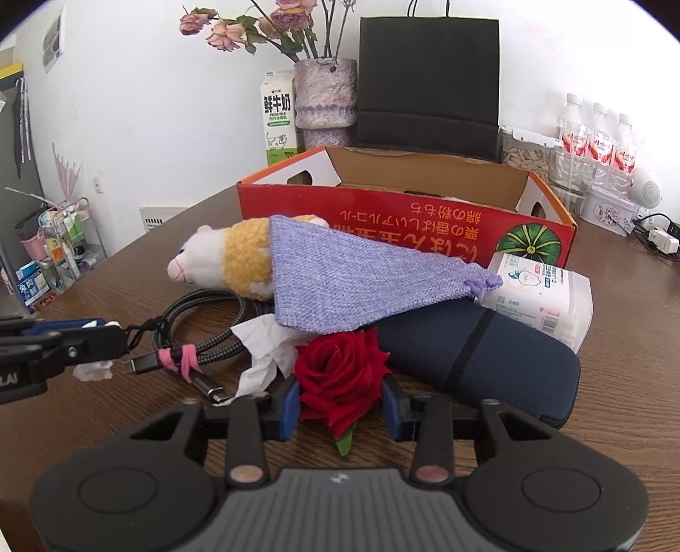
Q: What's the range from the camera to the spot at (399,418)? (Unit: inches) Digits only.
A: 3.6
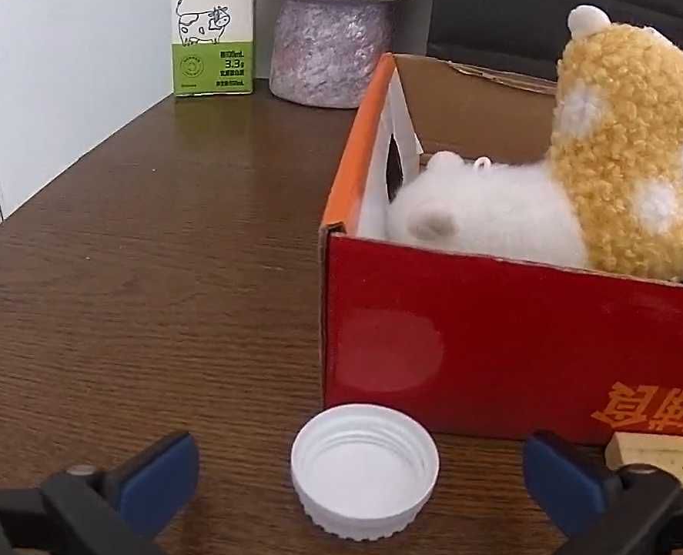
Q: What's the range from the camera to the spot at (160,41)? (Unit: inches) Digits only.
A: 22.0
